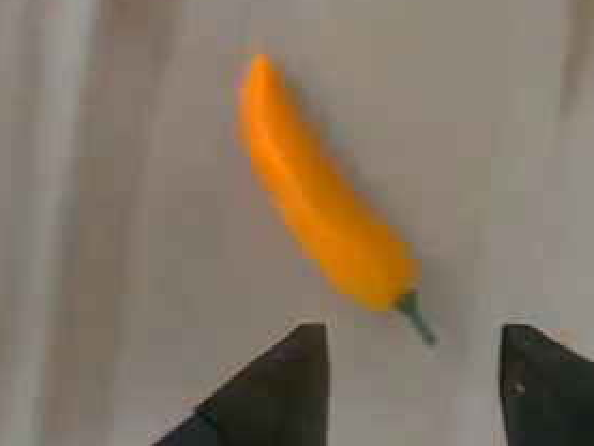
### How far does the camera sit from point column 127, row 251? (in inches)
5.4 inches.

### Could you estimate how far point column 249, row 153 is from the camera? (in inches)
5.6 inches.

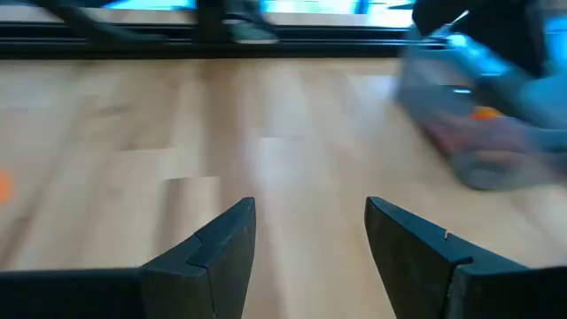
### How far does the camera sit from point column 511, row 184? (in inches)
10.6 inches.

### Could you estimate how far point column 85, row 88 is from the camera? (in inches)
13.1 inches.

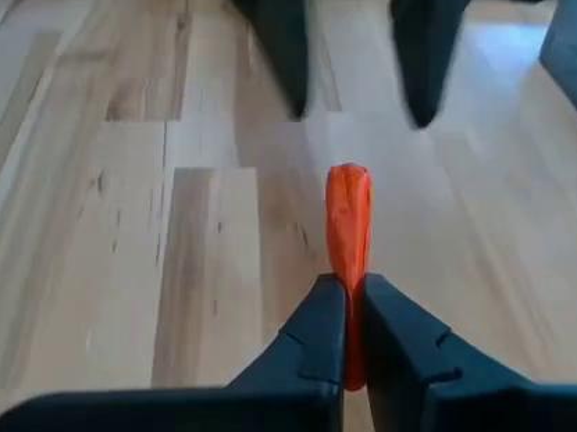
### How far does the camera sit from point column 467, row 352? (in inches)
2.6 inches.

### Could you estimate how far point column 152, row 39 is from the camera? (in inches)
12.8 inches.

